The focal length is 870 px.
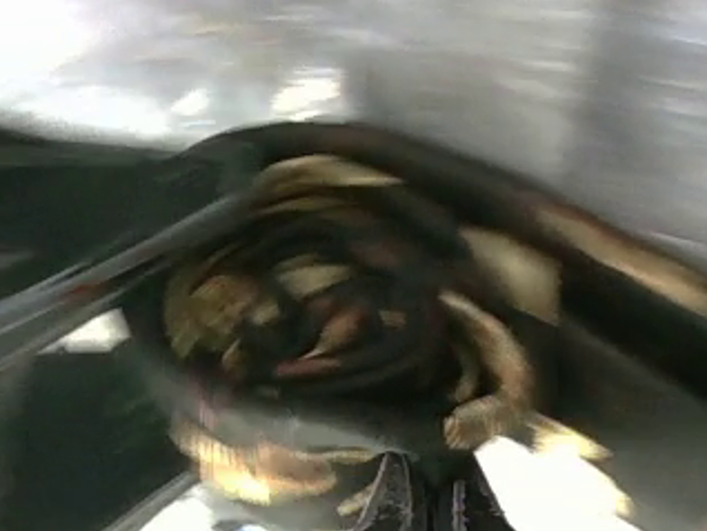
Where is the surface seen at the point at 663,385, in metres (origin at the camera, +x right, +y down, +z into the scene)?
(0.050, 0.019, 0.134)

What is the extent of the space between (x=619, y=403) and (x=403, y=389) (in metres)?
0.04

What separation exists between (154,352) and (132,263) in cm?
2.8

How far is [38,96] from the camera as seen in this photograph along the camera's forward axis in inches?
9.72

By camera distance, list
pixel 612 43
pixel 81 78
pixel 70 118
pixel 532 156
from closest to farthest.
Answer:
pixel 612 43
pixel 532 156
pixel 81 78
pixel 70 118

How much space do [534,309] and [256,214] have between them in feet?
0.17

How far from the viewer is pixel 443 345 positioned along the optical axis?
0.15 m

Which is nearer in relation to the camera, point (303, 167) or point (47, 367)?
point (303, 167)

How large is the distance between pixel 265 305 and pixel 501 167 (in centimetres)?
5.1

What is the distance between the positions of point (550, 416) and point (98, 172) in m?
0.09

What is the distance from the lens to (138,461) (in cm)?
17.6

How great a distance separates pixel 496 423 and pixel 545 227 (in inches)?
1.49

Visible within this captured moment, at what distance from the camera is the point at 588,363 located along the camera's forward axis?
0.472 ft

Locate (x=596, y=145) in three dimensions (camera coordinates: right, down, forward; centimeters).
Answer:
(3.3, -1.6, 11.5)

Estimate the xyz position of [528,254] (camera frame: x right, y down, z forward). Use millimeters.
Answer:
(28, -2, 137)

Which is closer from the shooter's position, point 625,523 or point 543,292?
point 543,292

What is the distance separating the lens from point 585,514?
178 mm

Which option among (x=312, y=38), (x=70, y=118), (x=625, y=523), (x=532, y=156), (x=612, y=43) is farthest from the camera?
(x=70, y=118)

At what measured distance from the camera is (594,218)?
12.4cm

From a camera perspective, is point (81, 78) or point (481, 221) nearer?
point (481, 221)

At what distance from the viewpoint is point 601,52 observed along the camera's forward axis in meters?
0.10

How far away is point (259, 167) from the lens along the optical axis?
0.511 feet

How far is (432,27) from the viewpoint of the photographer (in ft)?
0.41
